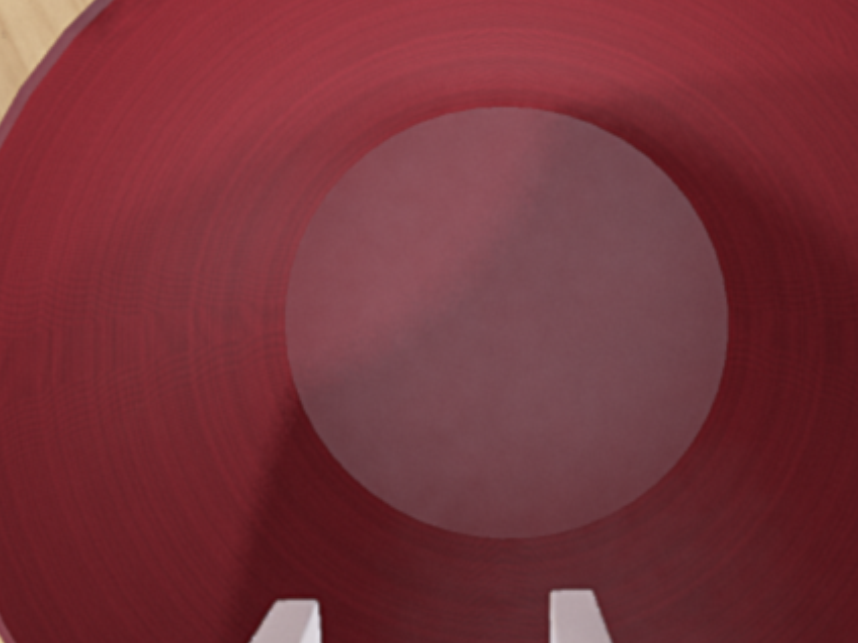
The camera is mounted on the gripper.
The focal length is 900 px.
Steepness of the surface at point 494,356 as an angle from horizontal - 0 deg
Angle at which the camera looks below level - 75 deg
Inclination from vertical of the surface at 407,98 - 39 deg
